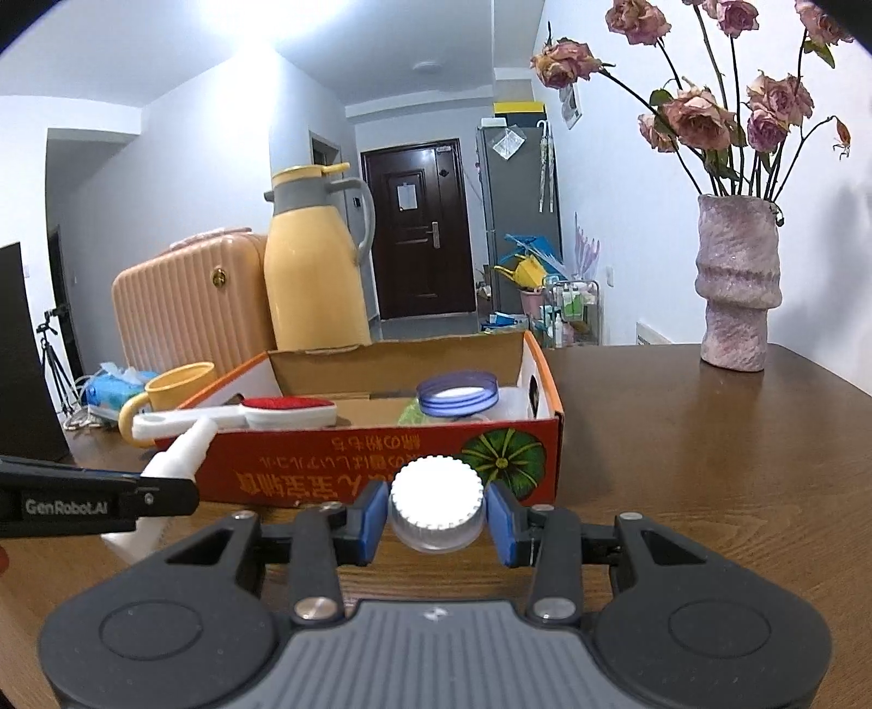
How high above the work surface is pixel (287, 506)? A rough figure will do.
~0 inches.
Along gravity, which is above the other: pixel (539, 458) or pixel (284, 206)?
Pixel (284, 206).
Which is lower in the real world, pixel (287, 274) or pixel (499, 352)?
Pixel (499, 352).
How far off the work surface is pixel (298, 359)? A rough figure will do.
~2 inches.
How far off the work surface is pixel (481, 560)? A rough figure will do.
~0 inches.
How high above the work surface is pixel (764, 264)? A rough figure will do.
~6 inches.
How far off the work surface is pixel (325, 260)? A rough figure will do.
~7 inches.
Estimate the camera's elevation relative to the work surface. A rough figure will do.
~7 inches.
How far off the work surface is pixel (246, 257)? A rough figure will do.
~8 inches.
